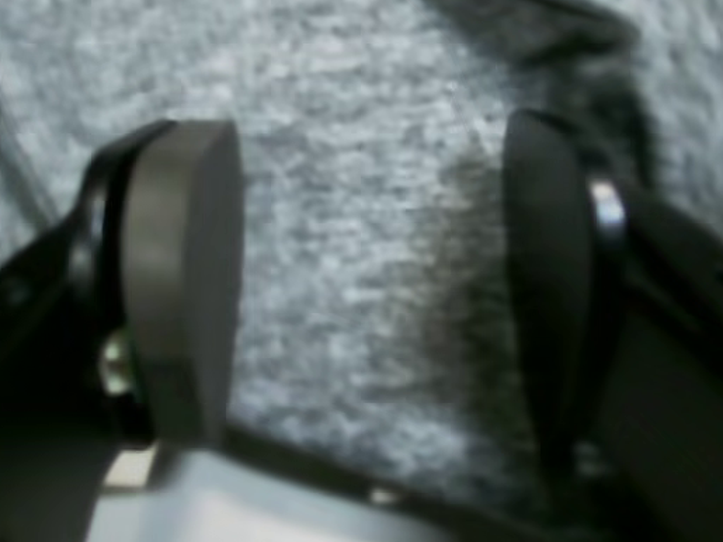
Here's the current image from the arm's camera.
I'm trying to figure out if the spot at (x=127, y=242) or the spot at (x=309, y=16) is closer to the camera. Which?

The spot at (x=127, y=242)

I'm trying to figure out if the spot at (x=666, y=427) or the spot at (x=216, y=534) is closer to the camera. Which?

The spot at (x=666, y=427)

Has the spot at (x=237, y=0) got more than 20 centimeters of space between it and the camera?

Nope

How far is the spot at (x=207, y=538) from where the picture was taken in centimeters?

13 centimeters

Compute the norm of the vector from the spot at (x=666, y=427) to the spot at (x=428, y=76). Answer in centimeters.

7 centimeters

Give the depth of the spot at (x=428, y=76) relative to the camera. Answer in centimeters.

12 centimeters

